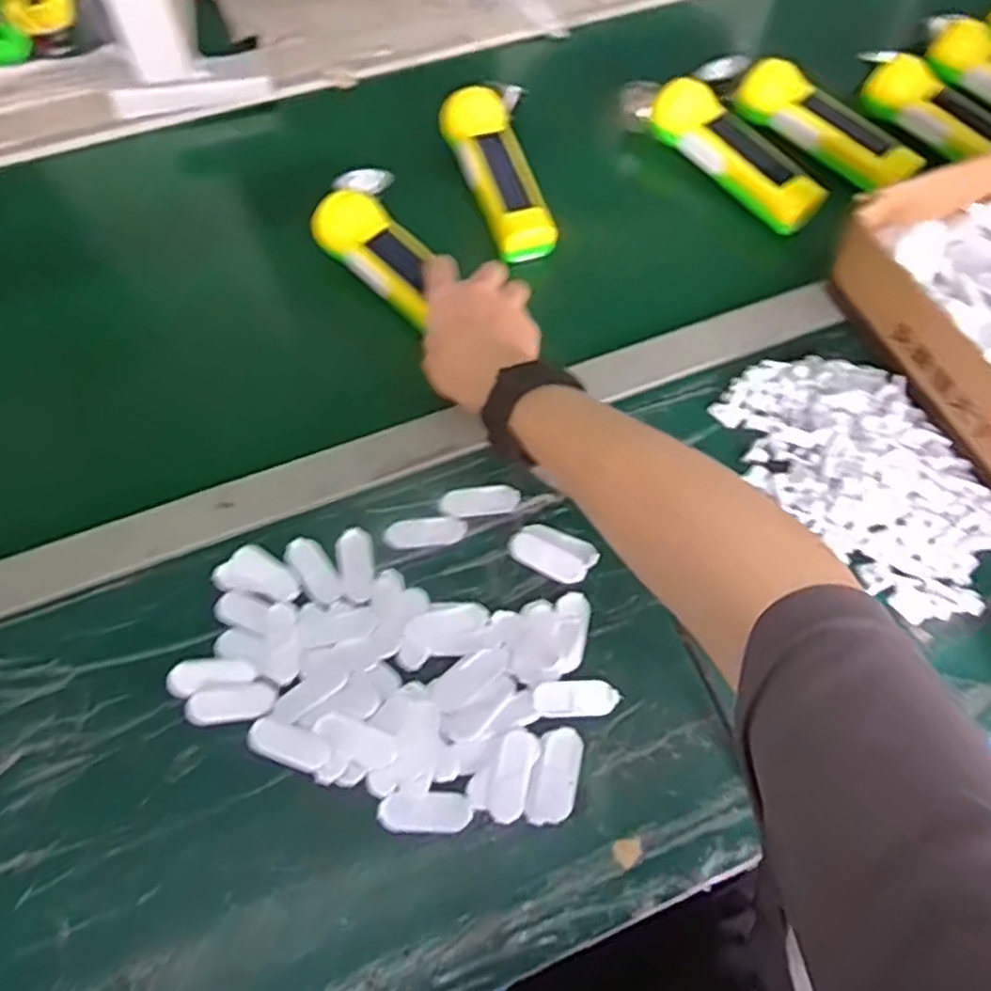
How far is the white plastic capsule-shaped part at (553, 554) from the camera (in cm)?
48.5
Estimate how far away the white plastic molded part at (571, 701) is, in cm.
44.1
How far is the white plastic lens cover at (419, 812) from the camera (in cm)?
41.1
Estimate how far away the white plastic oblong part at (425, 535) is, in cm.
48.9
